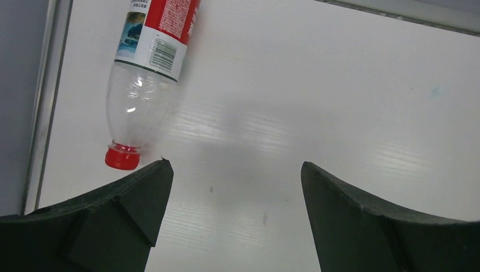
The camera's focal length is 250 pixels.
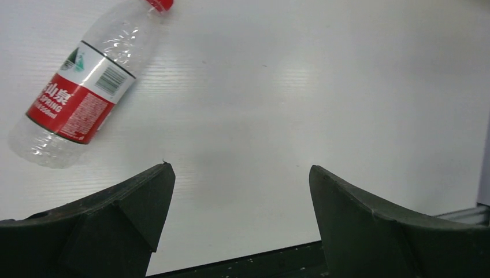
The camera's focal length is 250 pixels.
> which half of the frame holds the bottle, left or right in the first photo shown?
left
